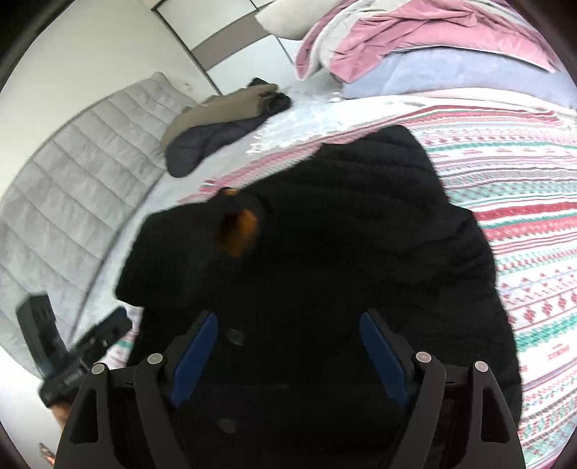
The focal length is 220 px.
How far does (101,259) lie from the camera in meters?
0.611

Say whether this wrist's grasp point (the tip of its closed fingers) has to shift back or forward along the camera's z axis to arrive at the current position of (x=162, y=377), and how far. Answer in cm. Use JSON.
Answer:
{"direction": "back", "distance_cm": 7.1}

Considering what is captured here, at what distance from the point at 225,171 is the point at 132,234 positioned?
0.425 m

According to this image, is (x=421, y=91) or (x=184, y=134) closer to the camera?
(x=421, y=91)

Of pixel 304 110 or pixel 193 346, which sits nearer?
pixel 193 346

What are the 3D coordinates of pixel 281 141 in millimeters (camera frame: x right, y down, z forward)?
(-15, -299, 580)

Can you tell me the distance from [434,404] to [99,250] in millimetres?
935

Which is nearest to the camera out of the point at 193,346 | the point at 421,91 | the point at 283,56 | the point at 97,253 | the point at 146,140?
the point at 193,346

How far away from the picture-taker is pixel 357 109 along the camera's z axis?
496mm

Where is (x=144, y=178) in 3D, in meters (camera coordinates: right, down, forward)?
(-0.663, -0.321, 0.844)

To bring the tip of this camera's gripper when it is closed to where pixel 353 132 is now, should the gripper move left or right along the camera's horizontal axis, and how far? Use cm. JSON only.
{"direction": "right", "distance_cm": 15.8}

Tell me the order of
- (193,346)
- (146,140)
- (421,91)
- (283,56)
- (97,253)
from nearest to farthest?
1. (193,346)
2. (421,91)
3. (97,253)
4. (146,140)
5. (283,56)

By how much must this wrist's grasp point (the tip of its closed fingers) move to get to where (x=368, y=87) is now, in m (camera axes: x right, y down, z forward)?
(0.216, -0.460, 0.318)

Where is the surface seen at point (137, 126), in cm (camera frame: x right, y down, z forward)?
(-77.3, -62.4, 82.7)

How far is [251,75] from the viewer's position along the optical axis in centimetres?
141.2

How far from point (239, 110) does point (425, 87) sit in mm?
643

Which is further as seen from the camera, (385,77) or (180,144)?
(180,144)

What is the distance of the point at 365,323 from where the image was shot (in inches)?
4.05

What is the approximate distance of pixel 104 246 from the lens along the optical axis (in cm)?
62.9

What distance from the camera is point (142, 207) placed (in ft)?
2.571

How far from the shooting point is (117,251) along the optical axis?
2.161 feet

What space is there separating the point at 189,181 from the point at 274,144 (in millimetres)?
325

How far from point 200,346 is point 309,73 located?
696 millimetres

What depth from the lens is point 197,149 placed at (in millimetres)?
745

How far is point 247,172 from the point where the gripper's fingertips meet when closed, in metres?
0.478

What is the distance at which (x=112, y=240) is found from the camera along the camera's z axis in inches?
26.21

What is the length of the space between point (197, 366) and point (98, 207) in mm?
913
